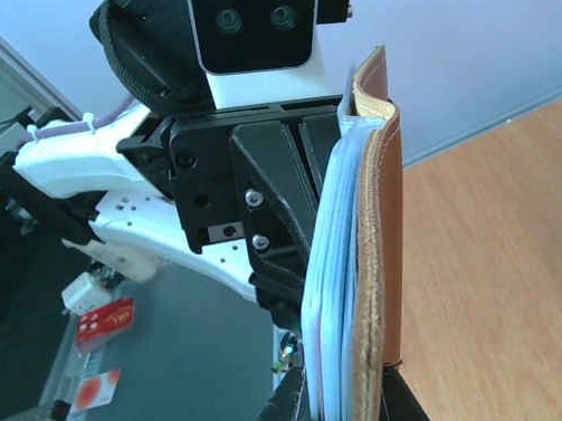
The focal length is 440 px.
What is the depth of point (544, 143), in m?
0.586
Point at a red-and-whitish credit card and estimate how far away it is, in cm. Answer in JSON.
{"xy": [99, 325], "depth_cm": 72.6}
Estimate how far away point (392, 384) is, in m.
0.081
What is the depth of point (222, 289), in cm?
69.4
